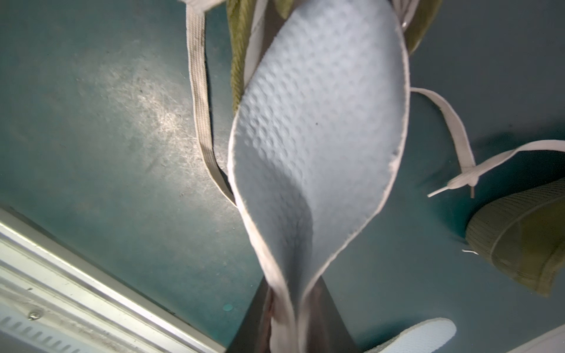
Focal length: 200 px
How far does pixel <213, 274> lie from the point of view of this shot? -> 8.9 inches
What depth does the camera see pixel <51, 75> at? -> 5.8 inches
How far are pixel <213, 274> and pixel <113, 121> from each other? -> 6.7 inches
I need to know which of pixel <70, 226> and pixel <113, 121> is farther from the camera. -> pixel <70, 226>
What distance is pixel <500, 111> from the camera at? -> 7.4 inches
